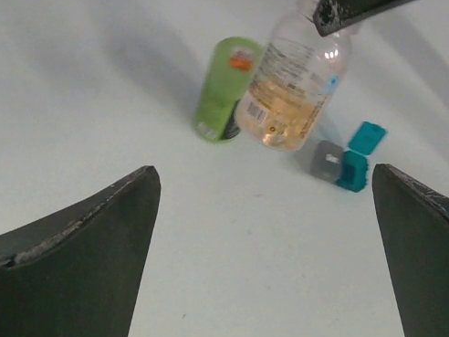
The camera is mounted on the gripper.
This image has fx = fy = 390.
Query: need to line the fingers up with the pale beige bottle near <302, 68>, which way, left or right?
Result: Right for the pale beige bottle near <302, 68>.
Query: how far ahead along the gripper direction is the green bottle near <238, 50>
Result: 17.7 cm from the fingertips.
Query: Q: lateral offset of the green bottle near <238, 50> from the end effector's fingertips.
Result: Looks like 2.4 cm left.
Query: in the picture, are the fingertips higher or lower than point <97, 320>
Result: In the picture, the fingertips appear higher than point <97, 320>.
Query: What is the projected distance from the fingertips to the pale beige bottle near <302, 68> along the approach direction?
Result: Looks like 8.3 cm.
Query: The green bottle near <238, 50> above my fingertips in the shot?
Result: Yes.
